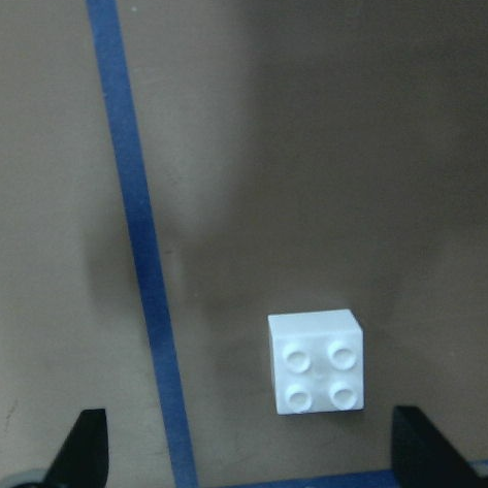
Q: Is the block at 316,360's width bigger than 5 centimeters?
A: no
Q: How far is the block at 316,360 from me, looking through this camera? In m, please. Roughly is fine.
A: 0.17 meters
